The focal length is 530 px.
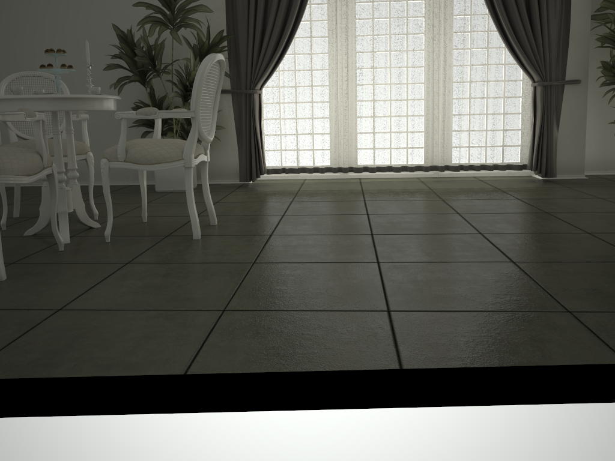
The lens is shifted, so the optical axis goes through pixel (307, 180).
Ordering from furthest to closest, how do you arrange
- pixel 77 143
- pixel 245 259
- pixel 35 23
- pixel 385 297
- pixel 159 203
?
1. pixel 35 23
2. pixel 159 203
3. pixel 77 143
4. pixel 245 259
5. pixel 385 297

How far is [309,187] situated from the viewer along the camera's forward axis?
5093mm

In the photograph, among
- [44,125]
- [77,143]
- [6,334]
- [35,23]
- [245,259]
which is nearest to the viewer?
[6,334]

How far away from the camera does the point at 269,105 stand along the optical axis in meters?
5.35

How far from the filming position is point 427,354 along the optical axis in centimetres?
152

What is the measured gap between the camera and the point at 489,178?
17.9ft

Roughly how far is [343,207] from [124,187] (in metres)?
2.59

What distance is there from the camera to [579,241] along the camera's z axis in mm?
2774

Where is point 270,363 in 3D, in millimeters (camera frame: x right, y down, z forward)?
(-104, 514, 1487)

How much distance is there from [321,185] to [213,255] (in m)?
2.67

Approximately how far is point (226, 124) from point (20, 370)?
417cm

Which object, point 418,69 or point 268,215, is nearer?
point 268,215

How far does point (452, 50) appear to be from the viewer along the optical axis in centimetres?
522

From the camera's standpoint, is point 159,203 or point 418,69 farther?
point 418,69

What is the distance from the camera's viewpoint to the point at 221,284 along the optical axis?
7.23ft

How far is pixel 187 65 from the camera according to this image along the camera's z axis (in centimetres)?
487

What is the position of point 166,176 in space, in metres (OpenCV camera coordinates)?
(-1.33, -0.03, 5.01)

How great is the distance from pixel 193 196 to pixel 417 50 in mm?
3133

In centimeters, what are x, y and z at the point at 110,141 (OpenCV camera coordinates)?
(-208, -41, 561)

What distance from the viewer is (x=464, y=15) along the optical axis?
5110 mm

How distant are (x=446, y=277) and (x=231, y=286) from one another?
0.90 m

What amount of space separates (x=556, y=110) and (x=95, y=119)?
4658 millimetres

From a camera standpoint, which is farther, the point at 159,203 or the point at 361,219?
the point at 159,203
